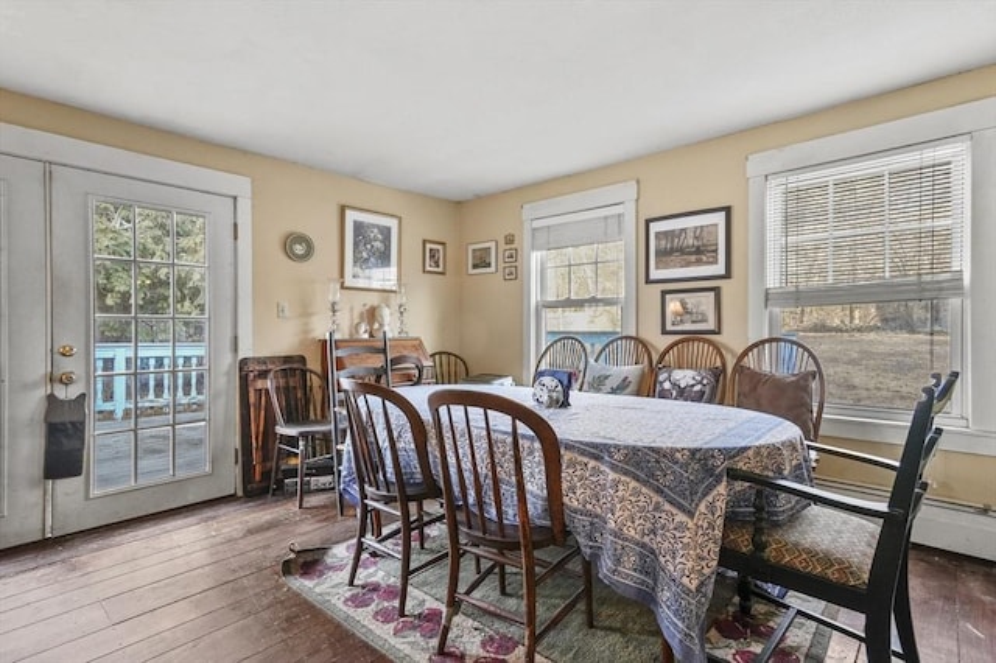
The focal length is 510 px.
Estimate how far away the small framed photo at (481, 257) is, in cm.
473.4
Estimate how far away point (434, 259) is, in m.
4.723
